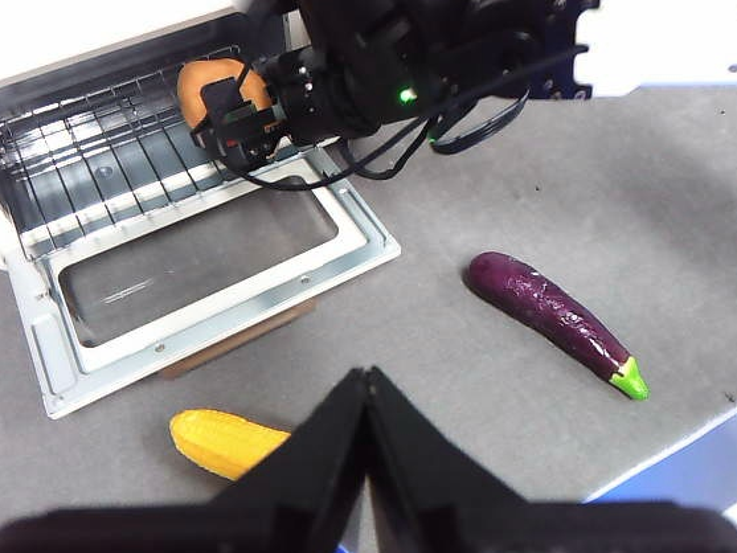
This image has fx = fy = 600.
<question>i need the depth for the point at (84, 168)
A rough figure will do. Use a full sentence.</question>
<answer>Measured from the camera, the point at (84, 168) is 22 in away.</answer>
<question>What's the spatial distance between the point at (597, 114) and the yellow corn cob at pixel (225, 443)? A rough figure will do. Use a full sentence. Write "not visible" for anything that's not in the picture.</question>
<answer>The vector from the point at (597, 114) to the yellow corn cob at pixel (225, 443) has a length of 20 in.</answer>
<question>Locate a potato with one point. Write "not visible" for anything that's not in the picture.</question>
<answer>(191, 80)</answer>
